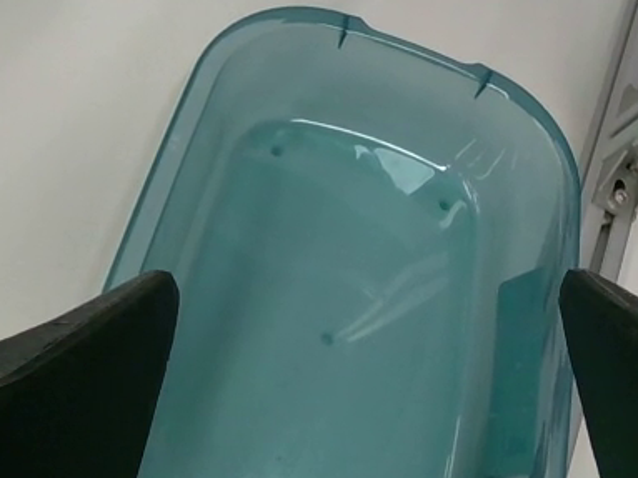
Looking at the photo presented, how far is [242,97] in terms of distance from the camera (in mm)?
423

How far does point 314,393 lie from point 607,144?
287 mm

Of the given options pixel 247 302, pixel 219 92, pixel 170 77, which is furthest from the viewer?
pixel 170 77

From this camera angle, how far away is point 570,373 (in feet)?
1.196

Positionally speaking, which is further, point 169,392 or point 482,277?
point 482,277

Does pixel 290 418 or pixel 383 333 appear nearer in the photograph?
pixel 290 418

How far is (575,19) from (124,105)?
1.326ft

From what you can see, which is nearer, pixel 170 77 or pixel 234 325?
pixel 234 325

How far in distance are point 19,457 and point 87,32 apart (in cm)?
41.7

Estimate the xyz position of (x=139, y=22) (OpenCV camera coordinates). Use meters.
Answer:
(-0.127, -0.153, 0.465)

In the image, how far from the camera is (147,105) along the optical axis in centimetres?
44.6

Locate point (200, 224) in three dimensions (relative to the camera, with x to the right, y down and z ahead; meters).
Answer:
(-0.075, -0.010, 0.426)

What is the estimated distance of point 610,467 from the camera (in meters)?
0.118

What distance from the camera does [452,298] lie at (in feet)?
1.489

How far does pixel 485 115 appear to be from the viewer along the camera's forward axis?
43.2 cm

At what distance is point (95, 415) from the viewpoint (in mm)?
114

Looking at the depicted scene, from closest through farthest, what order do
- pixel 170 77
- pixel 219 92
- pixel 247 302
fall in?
pixel 219 92 → pixel 247 302 → pixel 170 77

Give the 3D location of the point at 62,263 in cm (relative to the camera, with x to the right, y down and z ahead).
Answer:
(-15.1, 1.4, 40.3)

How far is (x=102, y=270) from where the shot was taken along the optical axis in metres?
0.406

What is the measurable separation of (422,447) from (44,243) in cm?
26.2

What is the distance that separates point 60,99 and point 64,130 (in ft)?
0.076

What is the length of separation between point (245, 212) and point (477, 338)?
17.8cm

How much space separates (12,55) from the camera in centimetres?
43.6
